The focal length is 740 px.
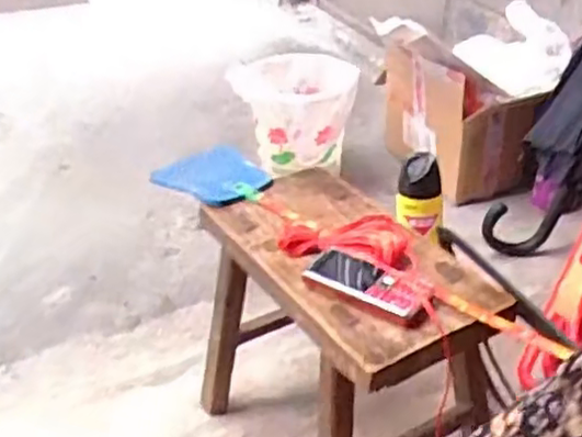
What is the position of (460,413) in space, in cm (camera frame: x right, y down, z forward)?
(18.8, 21.5, 80.9)

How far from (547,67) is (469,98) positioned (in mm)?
140

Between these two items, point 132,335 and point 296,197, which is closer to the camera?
point 296,197

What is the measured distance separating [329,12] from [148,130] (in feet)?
2.231

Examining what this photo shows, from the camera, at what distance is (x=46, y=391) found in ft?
3.607

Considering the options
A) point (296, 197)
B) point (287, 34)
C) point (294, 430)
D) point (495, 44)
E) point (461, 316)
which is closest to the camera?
point (461, 316)

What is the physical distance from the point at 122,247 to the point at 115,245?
1.3 cm

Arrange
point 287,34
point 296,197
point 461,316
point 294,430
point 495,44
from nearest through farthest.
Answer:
point 461,316 → point 296,197 → point 294,430 → point 495,44 → point 287,34

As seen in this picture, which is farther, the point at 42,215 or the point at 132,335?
the point at 42,215

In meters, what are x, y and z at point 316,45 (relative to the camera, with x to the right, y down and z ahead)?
(0.070, -0.479, 2.046)

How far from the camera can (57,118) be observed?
1.766 metres

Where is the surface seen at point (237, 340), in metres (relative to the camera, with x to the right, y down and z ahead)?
(-0.068, 0.156, 0.945)

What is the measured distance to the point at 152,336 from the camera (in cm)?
118.1

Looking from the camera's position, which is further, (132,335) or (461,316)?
(132,335)

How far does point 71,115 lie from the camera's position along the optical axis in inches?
69.45

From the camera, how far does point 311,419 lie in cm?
99.1

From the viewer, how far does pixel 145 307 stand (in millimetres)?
1232

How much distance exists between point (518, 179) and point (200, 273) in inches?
25.19

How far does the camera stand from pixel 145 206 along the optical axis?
1499 millimetres

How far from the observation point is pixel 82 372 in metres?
1.123

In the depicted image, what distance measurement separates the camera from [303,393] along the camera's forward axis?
1.051 m

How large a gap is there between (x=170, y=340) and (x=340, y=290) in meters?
0.524

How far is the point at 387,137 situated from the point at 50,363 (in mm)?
869
